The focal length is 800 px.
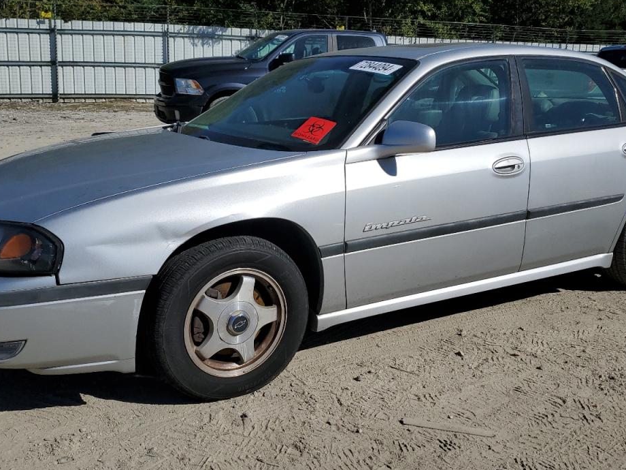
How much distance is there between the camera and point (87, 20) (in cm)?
2148

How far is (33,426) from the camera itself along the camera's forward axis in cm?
334

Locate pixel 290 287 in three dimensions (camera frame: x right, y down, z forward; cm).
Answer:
(-10, 24, 359)

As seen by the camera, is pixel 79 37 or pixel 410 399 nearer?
pixel 410 399

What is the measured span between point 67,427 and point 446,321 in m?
2.22

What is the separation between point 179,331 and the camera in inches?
132

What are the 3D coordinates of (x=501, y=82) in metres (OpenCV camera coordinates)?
(1.06, -0.86, 4.43)

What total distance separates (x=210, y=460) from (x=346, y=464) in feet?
1.72

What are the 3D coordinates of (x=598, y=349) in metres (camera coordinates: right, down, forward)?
(1.51, 0.60, 4.23)

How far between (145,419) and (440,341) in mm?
1676

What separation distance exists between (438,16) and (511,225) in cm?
3271

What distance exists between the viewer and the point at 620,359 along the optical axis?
4.08m

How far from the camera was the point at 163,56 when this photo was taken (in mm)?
21522

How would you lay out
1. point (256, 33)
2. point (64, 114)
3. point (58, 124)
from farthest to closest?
point (256, 33), point (64, 114), point (58, 124)

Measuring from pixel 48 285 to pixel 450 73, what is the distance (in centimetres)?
236

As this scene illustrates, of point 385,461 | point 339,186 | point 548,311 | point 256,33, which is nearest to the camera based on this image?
point 385,461

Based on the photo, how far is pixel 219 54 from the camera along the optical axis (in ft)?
74.3

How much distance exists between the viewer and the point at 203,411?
3493mm

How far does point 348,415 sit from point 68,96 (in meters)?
19.0

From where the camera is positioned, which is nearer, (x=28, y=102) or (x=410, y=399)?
(x=410, y=399)

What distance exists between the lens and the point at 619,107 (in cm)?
491

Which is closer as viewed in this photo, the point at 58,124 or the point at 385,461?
the point at 385,461

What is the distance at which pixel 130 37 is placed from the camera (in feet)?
69.1
